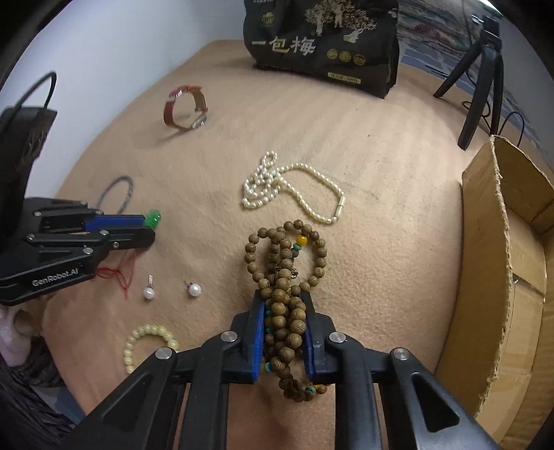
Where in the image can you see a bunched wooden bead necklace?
(282, 267)

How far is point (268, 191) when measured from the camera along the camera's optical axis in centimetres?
16.3

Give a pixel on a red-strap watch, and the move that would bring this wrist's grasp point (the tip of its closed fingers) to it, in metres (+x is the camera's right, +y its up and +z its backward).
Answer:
[185, 111], offset (-0.133, 0.220, -0.112)

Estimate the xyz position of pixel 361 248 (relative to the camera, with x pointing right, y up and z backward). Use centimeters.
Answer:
(5.5, -0.5, -13.5)

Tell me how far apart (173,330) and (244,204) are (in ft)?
0.354

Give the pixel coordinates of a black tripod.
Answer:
(481, 87)

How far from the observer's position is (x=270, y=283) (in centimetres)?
12.0

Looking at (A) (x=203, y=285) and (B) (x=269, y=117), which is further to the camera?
(B) (x=269, y=117)

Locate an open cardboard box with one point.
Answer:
(512, 263)

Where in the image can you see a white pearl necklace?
[288,186]

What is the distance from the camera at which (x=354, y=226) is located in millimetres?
141

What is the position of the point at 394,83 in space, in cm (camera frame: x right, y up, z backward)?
(17.2, 23.3, -21.6)

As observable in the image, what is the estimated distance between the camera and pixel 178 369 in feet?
0.203

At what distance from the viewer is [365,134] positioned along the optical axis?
0.178m

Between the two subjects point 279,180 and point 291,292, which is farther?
point 279,180

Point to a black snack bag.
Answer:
(320,42)

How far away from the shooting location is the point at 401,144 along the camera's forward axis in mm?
169

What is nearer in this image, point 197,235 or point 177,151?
point 197,235

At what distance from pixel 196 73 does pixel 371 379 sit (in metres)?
0.502

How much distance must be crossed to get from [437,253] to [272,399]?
0.150m

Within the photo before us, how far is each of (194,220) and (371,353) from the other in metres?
0.152

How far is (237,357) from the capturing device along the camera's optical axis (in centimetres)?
7.1

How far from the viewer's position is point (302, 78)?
0.784 feet
